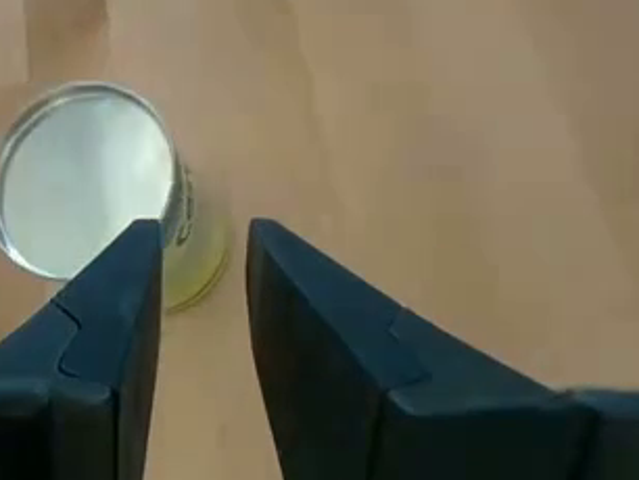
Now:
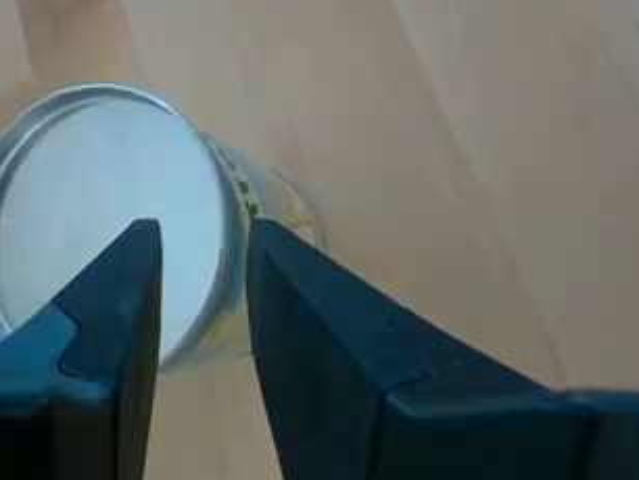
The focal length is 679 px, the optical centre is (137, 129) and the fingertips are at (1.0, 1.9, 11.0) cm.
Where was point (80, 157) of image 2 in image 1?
[78, 134]
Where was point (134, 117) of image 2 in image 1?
[121, 113]
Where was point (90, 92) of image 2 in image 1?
[94, 88]
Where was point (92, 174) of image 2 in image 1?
[85, 147]
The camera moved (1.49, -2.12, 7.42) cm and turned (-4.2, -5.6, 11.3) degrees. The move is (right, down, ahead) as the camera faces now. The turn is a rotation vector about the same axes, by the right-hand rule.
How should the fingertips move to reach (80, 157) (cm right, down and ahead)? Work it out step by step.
Same point in image 1: (78, 134)
Lens distortion: small
With the camera's turn undone = (78, 134) rotated by (4.2, 5.6, -11.3) degrees = (141, 89)
Shift in y = 89 - 157 = -68 px
Pixels from centre = 89 - 129 = -40 px
Depth = (focal length * move down - pixels from centre * move ahead) / shift = (679 * (-2.12) - (-40) * 7.42) / (-68) = (-1439.48 - (-296.8)) / (-68) = -1142.68 / (-68) = 16.8 cm
Right of the camera = (x - centre x) * depth / focal length = (80 - 137) * 16.8 / 679 = -1.4 cm
Down from the camera = (y - centre y) * depth / focal length = (157 - 129) * 16.8 / 679 = 0.7 cm
From the fingertips = (right, down, depth) - fingertips = (-1.4, 0.7, 16.8) - (1.0, 1.9, 11.0) = (-2.4, -1.2, 5.8) cm
Would the fingertips close on that exact spot? no
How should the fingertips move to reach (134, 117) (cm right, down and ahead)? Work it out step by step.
Same point in image 1: (121, 113)
Lens distortion: small
With the camera's turn undone = (121, 113) rotated by (4.2, 5.6, -11.3) degrees = (179, 60)
Shift in y = 60 - 117 = -57 px
Pixels from centre = 60 - 129 = -69 px
Depth = (focal length * move down - pixels from centre * move ahead) / shift = (679 * (-2.12) - (-69) * 7.42) / (-57) = (-1439.48 - (-511.98)) / (-57) = -927.5 / (-57) = 16.3 cm
Right of the camera = (x - centre x) * depth / focal length = (134 - 137) * 16.3 / 679 = -0.1 cm
Down from the camera = (y - centre y) * depth / focal length = (117 - 129) * 16.3 / 679 = -0.3 cm
From the fingertips = (right, down, depth) - fingertips = (-0.1, -0.3, 16.3) - (1.0, 1.9, 11.0) = (-1.1, -2.2, 5.3) cm
Would the fingertips close on that exact spot? no
